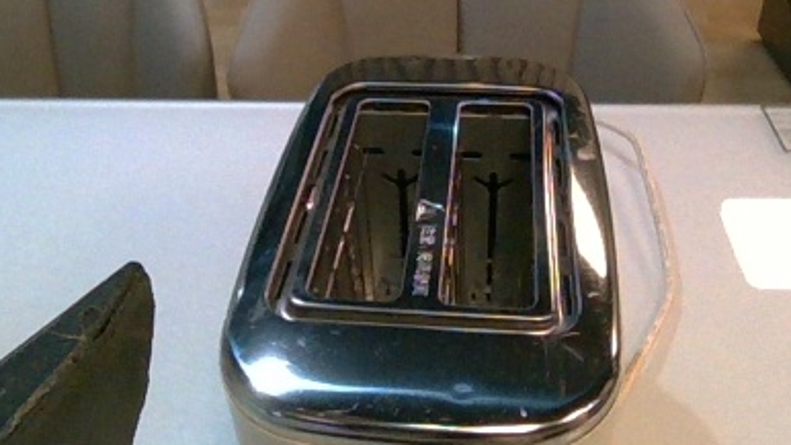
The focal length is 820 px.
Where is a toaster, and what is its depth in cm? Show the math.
Location: (423, 351)
Endpoints: (224, 327), (619, 327)
Size in pixels = 619 - 224 = 395 px
True size ≈ 14.8 cm
Distance from the camera = focal length * true size / size in pixels = 820 * 14.8 / 395 = 30.7 cm
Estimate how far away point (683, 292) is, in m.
0.573
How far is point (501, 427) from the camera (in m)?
0.269
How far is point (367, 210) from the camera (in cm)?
44.6
